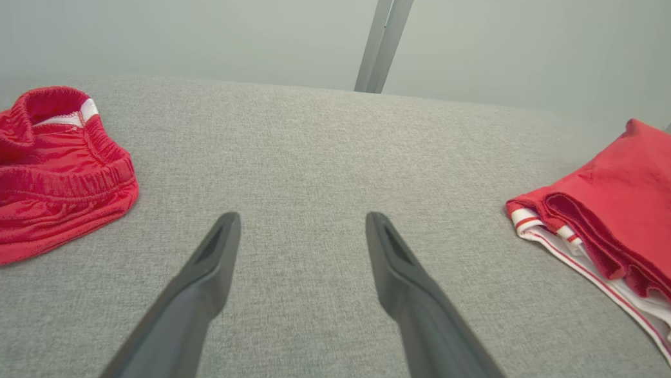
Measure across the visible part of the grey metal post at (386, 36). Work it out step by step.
True size ~ 7.0 cm
Edges: (369, 31), (399, 40)
Size in the image = sqrt((399 - 369)**2 + (40 - 31)**2) = 31 px
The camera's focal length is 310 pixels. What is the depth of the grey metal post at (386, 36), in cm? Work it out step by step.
Distance = focal length * true size / size in the image = 310 * 7.0 / 31 = 70.0 cm
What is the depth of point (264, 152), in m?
0.271
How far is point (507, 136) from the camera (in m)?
0.375
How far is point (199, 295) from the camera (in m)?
0.074
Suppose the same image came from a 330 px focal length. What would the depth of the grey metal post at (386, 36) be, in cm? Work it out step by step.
Distance = focal length * true size / size in the image = 330 * 7.0 / 31 = 74.5 cm
